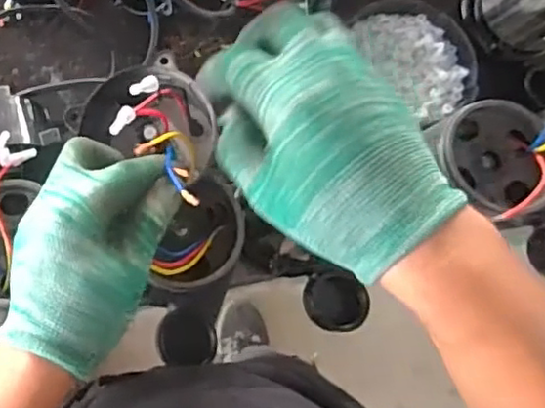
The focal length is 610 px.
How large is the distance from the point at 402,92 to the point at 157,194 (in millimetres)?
393

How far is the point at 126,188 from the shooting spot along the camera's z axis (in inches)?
14.16

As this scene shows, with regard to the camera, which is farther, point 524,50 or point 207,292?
point 524,50

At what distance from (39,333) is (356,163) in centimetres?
19.1

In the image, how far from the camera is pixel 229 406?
0.41m

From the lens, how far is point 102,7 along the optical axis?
0.66 meters

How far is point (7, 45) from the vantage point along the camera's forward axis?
622 millimetres

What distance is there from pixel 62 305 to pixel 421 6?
53.9 centimetres

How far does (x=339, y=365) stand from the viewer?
145.1 centimetres

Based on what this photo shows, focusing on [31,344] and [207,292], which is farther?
[207,292]

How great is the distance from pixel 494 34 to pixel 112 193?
21.01 inches

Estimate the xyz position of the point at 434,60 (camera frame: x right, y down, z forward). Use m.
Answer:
(0.168, -0.159, 0.696)

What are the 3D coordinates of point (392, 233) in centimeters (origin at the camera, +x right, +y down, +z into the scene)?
(5.2, 1.1, 30.7)

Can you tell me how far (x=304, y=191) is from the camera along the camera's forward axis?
31.3 cm

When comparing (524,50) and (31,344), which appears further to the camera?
(524,50)

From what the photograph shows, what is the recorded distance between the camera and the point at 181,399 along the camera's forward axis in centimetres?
42.9

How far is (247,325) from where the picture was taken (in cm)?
135.2

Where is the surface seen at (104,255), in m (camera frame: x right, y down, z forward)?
(-0.096, 0.029, 0.344)

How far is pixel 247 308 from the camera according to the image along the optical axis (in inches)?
53.31

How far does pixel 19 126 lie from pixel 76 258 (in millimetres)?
207

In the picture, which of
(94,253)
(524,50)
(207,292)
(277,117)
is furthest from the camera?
(524,50)

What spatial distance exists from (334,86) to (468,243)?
0.09 meters

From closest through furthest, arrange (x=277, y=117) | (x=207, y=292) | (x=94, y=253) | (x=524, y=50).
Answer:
(x=277, y=117) < (x=94, y=253) < (x=207, y=292) < (x=524, y=50)
